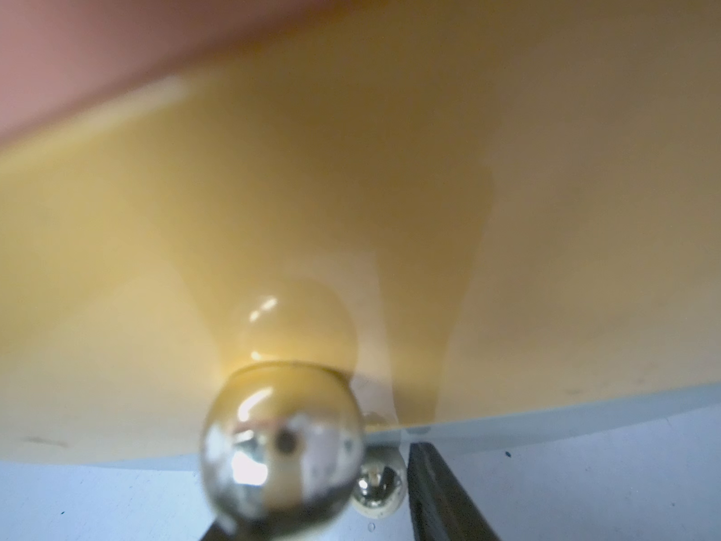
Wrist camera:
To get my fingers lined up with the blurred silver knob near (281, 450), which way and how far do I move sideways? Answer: left by 1.2 centimetres
